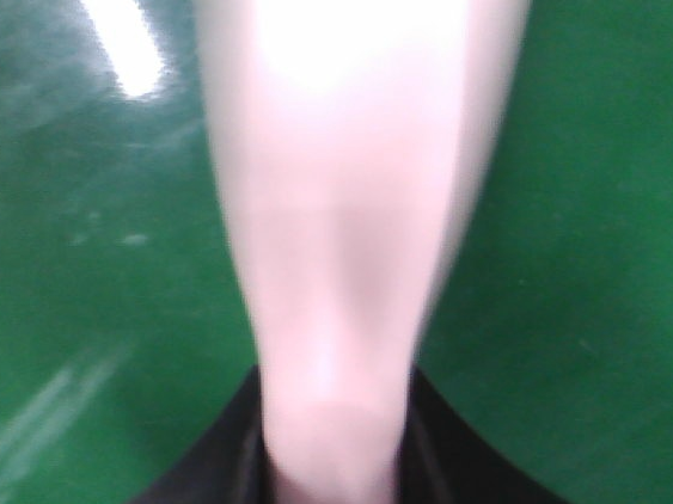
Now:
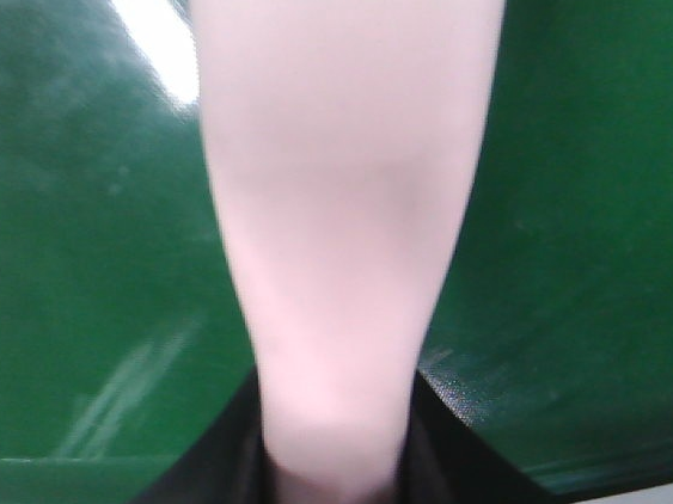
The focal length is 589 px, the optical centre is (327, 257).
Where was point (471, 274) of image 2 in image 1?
[509, 384]
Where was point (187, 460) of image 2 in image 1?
on the gripper
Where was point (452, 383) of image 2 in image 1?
out of view
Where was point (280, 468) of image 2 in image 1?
moved
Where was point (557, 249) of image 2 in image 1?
[612, 365]
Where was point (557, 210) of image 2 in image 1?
[619, 322]
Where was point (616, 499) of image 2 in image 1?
out of view
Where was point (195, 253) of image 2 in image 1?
[172, 325]
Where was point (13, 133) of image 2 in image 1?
out of view
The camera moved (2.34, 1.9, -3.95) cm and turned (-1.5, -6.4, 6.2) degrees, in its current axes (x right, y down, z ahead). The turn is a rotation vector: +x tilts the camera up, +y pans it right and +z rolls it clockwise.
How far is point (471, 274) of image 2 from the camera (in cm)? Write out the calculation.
In image 1: (509, 384)
Lens distortion: small
With the camera's turn undone = (509, 384) rotated by (1.5, 6.4, -6.2) degrees = (595, 348)
Shift in x = 595 − 471 = 124 px
Pixels from centre = 595 − 327 = 268 px
Depth = (focal length × move right − pixels from centre × move ahead) ÷ shift = (589 × 2.34 − 268 × (-3.95)) ÷ 124 = (1378.26 − (-1058.6)) ÷ 124 = 2436.86 ÷ 124 = 19.7 cm
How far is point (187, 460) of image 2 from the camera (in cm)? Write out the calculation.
In image 1: it moves with the camera, so can't triangulate
Depth ≈ 8.3 cm
